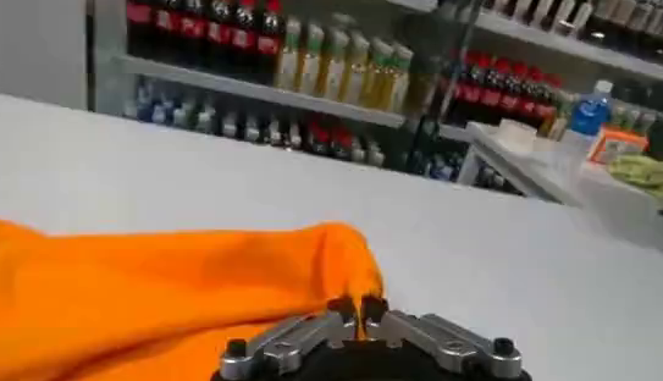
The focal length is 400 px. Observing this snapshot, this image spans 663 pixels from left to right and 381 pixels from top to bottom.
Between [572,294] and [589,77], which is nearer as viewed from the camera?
[572,294]

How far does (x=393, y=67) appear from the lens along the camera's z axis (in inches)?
50.92

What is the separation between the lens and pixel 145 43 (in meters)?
1.180

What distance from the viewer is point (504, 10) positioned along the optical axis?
4.280 ft

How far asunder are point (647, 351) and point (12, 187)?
57.6 centimetres

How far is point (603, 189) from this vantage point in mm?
871

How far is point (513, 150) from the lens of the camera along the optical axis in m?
1.007

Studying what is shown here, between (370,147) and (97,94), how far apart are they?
86.2 centimetres

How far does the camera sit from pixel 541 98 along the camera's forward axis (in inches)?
55.35

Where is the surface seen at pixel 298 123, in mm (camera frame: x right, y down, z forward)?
(-118, -238, 1463)

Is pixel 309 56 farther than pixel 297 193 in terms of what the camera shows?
Yes

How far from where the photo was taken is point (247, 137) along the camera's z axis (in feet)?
4.301

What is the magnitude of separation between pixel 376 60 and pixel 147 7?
67.7 cm

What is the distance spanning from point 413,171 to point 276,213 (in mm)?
979

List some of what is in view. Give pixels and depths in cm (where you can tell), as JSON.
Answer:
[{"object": "shirt", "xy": [126, 318], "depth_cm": 24.6}, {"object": "orange fabric", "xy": [357, 281]}]

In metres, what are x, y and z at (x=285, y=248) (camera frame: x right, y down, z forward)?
(-0.034, 0.043, 0.299)

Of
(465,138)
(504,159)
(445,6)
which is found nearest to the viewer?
(504,159)

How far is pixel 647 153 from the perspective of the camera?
1503 millimetres
